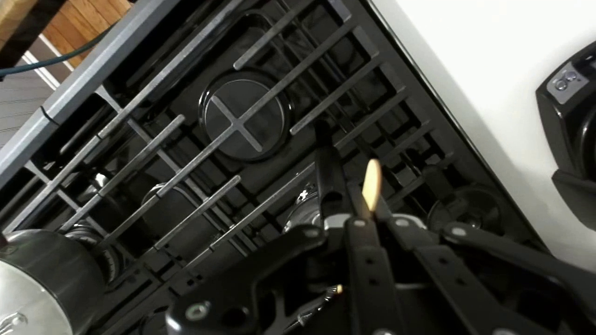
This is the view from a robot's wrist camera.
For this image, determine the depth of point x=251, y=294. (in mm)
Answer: 91 mm
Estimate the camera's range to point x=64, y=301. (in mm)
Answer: 396 mm
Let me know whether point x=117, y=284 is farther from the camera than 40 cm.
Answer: yep
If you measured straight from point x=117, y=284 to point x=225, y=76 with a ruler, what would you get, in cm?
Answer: 34.5 cm
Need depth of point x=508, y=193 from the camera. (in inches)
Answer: 18.2 in
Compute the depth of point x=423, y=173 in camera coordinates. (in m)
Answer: 0.427 m
